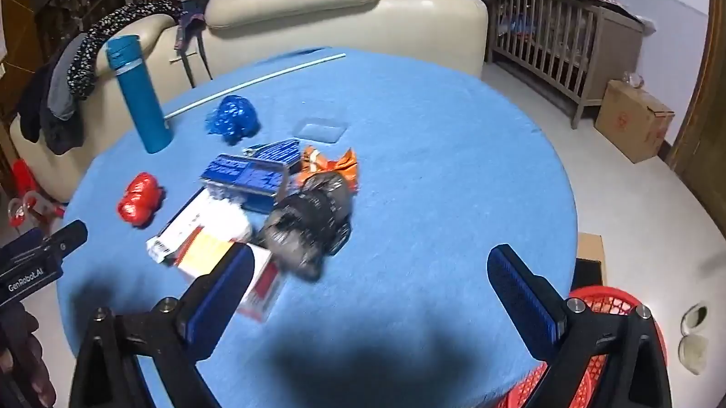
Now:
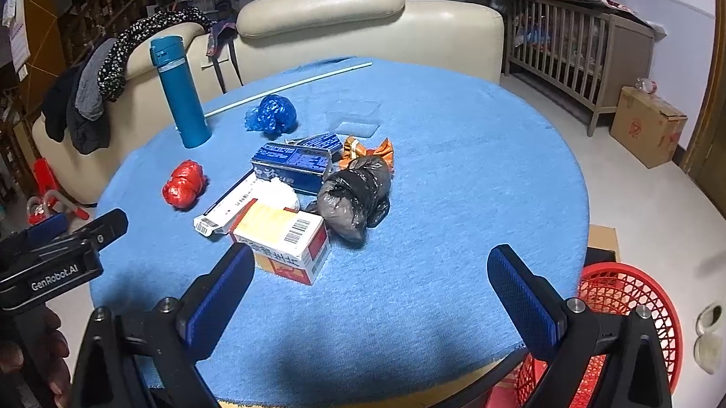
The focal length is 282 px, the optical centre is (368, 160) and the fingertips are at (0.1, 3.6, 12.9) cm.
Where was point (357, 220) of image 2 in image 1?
[309, 256]
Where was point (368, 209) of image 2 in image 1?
[324, 239]
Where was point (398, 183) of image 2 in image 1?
[363, 200]
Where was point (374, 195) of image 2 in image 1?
[331, 221]
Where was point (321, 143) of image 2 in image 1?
[279, 153]
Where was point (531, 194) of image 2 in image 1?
[513, 214]
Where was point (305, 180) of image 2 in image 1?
[259, 200]
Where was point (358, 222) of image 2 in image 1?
[310, 258]
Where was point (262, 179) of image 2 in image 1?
[213, 198]
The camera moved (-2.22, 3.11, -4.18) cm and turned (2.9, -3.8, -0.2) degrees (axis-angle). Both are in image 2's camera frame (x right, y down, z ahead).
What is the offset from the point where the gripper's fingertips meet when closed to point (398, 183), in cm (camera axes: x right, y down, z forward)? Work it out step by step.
Match in image 1: (363, 200)
Lens distortion: small
Without the rotation = (363, 200) rotated by (-2.9, 3.8, 0.2) degrees = (382, 215)
Shift in y = 215 - 183 = 32 px
Pixels from centre = 215 - 160 = 55 px
Depth = (focal length * move down - pixels from centre * move ahead) / shift = (282 * 3.11 - 55 * (-4.18)) / 32 = (877.02 - (-229.9)) / 32 = 1106.92 / 32 = 34.6 cm
Right of the camera = (x - centre x) * depth / focal length = (398 - 368) * 34.6 / 282 = 3.7 cm
Down from the camera = (y - centre y) * depth / focal length = (183 - 160) * 34.6 / 282 = 2.8 cm
Offset = (right, down, depth) - fingertips = (3.7, 2.8, 34.6) - (0.1, 3.6, 12.9) = (3.6, -0.8, 21.7) cm
Between the fingers? no
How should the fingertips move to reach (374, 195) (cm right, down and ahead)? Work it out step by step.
Match in image 1: (331, 221)
Lens distortion: small
Without the rotation = (331, 221) rotated by (-2.9, 3.8, 0.2) degrees = (349, 236)
Shift in y = 236 - 195 = 41 px
Pixels from centre = 236 - 160 = 76 px
Depth = (focal length * move down - pixels from centre * move ahead) / shift = (282 * 3.11 - 76 * (-4.18)) / 41 = (877.02 - (-317.68)) / 41 = 1194.7 / 41 = 29.1 cm
Right of the camera = (x - centre x) * depth / focal length = (374 - 368) * 29.1 / 282 = 0.6 cm
Down from the camera = (y - centre y) * depth / focal length = (195 - 160) * 29.1 / 282 = 3.6 cm
Offset = (right, down, depth) - fingertips = (0.6, 3.6, 29.1) - (0.1, 3.6, 12.9) = (0.5, 0.0, 16.2) cm
Between the fingers? no
